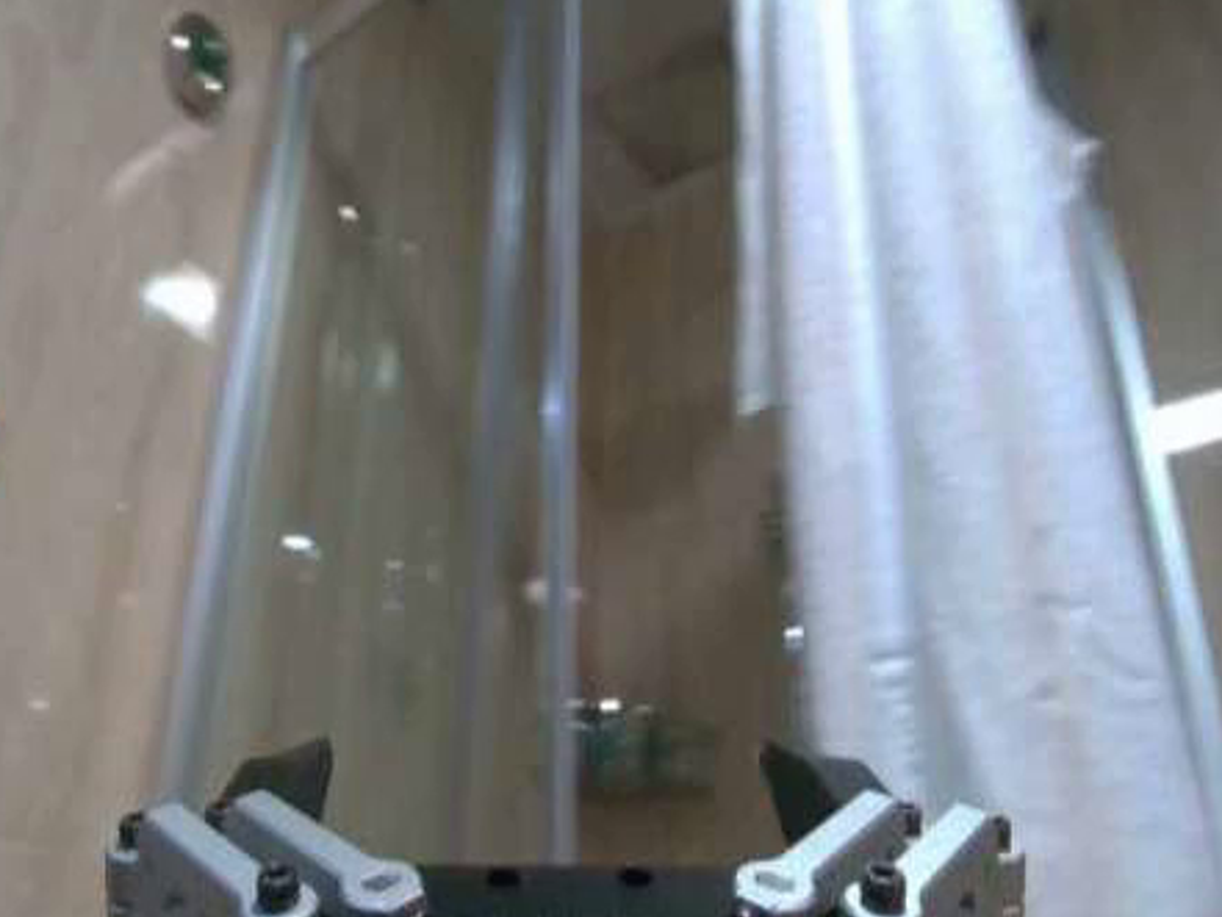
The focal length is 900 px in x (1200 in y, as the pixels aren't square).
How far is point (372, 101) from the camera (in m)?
1.17
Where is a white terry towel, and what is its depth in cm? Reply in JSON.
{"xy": [987, 660], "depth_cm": 50.9}
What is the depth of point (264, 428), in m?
1.03
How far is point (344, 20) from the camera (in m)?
1.17
